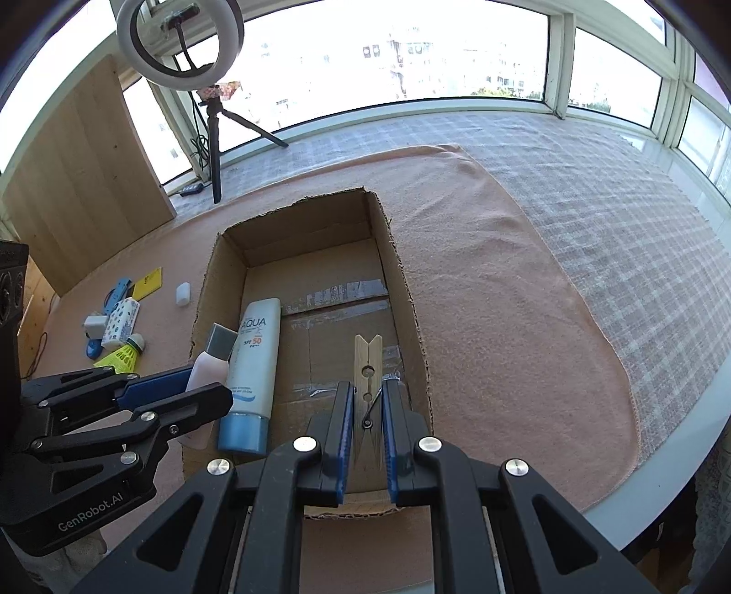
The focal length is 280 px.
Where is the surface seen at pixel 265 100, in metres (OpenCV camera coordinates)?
(-0.216, -0.462, 0.441)

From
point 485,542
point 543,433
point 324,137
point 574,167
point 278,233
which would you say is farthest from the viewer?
point 324,137

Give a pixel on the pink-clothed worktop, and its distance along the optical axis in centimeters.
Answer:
[494,292], 24.8 centimeters

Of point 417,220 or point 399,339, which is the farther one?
point 417,220

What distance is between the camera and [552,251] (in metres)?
0.26

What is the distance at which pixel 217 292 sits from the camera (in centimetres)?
24.2

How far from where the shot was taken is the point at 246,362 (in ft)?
0.70

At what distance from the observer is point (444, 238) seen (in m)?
0.29

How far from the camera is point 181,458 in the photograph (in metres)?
0.21

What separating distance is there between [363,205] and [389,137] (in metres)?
0.29

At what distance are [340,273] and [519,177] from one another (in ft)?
1.01

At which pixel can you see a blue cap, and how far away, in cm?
[244,434], 18.2 cm

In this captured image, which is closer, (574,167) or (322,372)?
(322,372)

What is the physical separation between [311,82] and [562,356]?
2.125ft

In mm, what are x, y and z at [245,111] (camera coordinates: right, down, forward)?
(-259, -443, 444)

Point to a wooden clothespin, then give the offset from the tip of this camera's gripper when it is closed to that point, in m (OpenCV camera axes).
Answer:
(368, 365), offset (0.000, -0.014, 0.005)

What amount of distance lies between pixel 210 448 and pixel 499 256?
0.32 m

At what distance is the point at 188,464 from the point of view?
0.15m

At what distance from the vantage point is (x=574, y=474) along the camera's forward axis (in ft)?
0.50

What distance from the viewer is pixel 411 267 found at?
0.909ft
